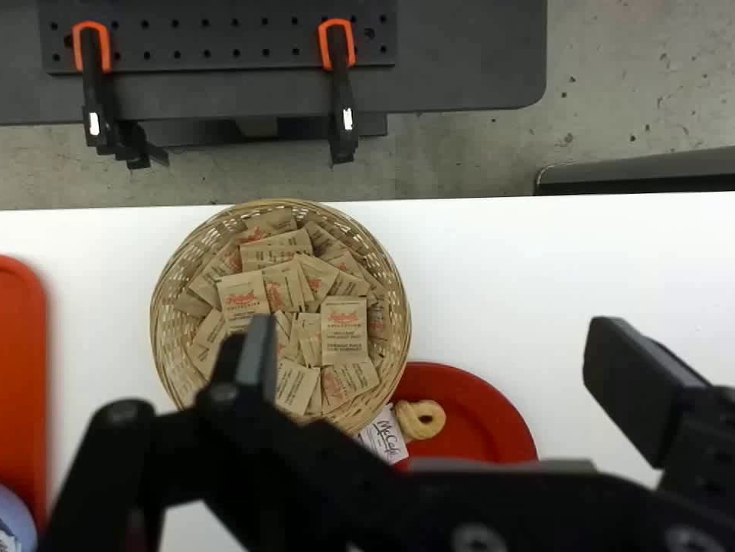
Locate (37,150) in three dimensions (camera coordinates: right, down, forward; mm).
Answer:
(-788, -299, 1286)

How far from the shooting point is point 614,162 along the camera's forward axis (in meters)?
1.290

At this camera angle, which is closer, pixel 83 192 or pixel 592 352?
pixel 592 352

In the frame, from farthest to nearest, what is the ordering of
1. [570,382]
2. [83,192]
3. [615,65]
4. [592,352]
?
[615,65], [83,192], [570,382], [592,352]

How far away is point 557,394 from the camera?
59.3cm

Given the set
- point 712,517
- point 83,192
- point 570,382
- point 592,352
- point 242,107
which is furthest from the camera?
point 83,192

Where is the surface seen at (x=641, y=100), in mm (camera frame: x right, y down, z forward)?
(710, -459, 1529)

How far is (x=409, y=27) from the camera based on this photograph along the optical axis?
1.669 ft

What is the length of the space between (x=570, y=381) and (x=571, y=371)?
0.035 feet

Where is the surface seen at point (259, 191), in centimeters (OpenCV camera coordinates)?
(-27.2, -21.2, 138.9)

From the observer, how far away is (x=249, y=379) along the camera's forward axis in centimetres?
12.2

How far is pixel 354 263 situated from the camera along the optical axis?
50.2 cm

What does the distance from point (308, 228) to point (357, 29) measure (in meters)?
0.180

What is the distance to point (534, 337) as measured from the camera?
1.909 ft

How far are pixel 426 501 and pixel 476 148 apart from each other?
1471mm

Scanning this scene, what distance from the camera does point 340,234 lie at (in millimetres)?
499

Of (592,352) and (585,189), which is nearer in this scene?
(592,352)

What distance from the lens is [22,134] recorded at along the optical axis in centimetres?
127.6

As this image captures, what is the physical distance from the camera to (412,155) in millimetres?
1454

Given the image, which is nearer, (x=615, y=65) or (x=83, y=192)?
(x=83, y=192)

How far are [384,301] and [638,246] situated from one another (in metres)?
0.268

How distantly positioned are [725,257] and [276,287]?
1.481ft

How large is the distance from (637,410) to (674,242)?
0.512 meters
